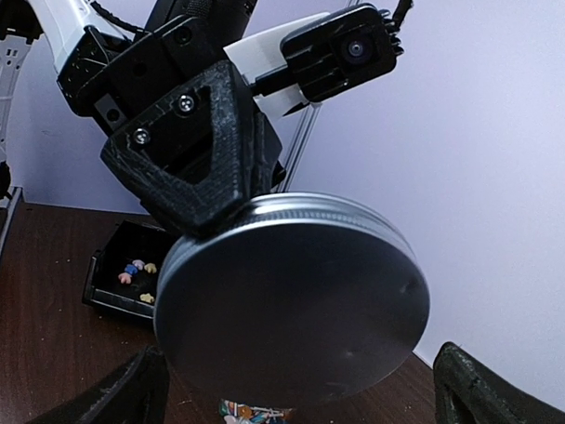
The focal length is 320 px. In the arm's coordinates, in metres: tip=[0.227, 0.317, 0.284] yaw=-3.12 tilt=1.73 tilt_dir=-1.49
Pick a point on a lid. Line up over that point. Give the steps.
Lid: pixel (290, 298)
Spot straight below the gripper: (293, 377)
Gap right in the image ~ -0.013 m
Gap up in the image ~ -0.010 m, after correcting for the viewing angle (in raw pixels, the point is above the landing spot)
Image right, in the arm's axes = (cos(yaw), sin(yaw)) = (cos(-3.12), sin(-3.12)) = (-1.000, -0.022)
Image up, in the arm's axes = (-sin(yaw), cos(yaw)) = (0.022, -1.000)
Move = gap right * image right + gap up * image up = -0.013 * (-1.000, -0.022) + (-0.010) * (0.022, -1.000) = (0.013, 0.010) m
Goal = tip + move = (0.227, 0.317) + (0.013, 0.010) = (0.240, 0.327) m
Distance to move = sqrt(0.013**2 + 0.010**2) = 0.016 m
Lined up before the move (within 0.02 m)? 0.016 < 0.02, so yes
